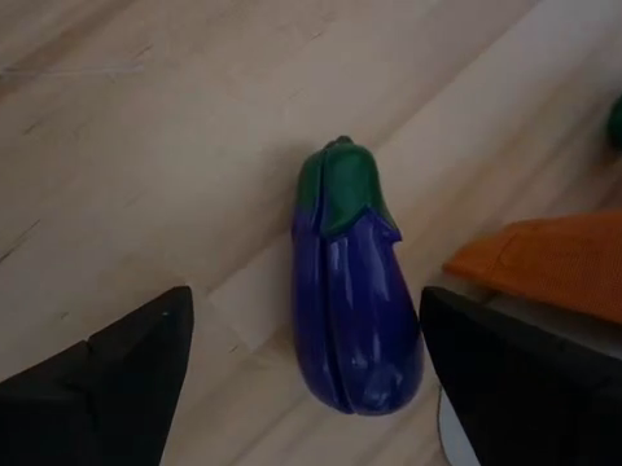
Actual length of the eggplant seen at [353, 285], please. Report lengths in m. -> Approximately 0.064 m
Set the gripper width for the eggplant seen at [353, 285]: how wide is it? Report lengths in m. -> Approximately 0.026 m
